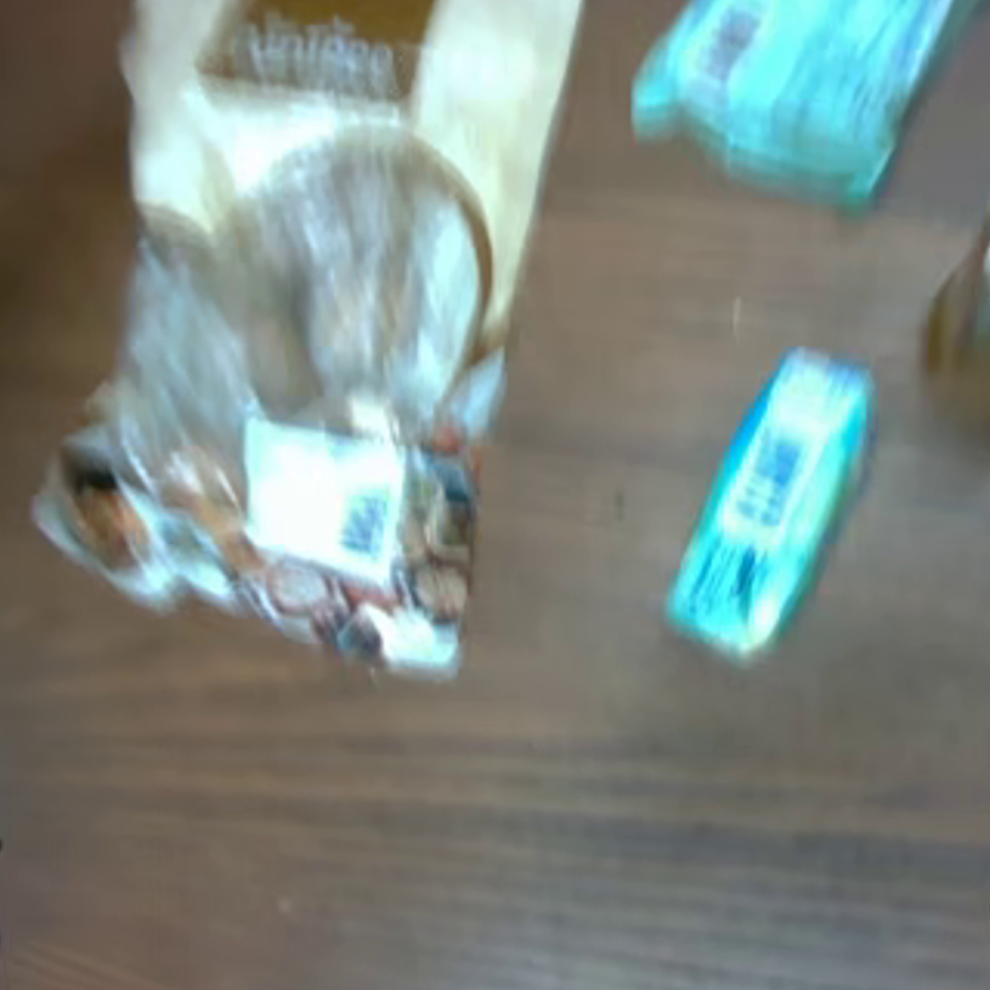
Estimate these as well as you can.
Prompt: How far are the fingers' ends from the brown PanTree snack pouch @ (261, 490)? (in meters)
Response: 0.235m.

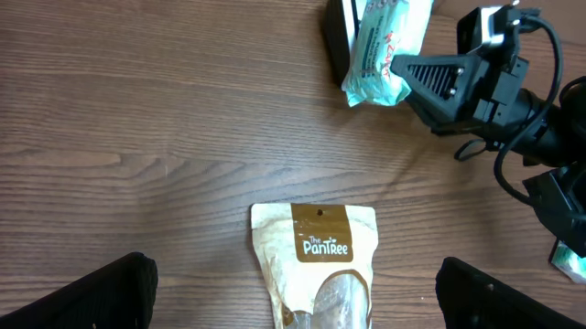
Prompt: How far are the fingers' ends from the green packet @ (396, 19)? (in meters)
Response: 0.260m.

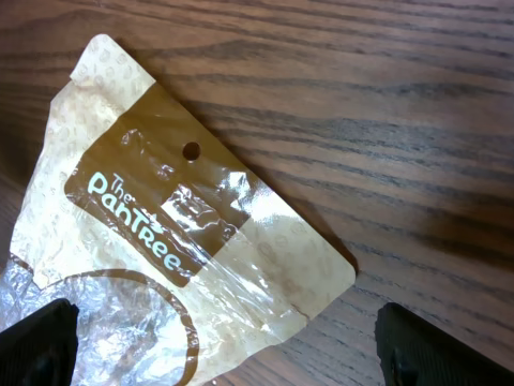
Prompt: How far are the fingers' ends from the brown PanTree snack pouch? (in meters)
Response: 0.060m.

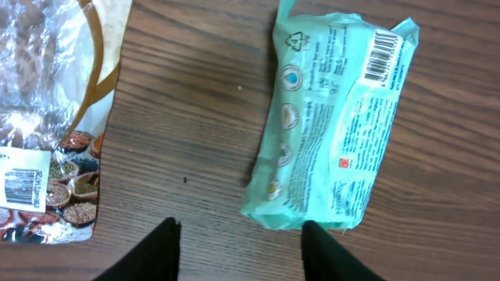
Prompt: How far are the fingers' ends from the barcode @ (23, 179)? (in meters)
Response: 0.126m.

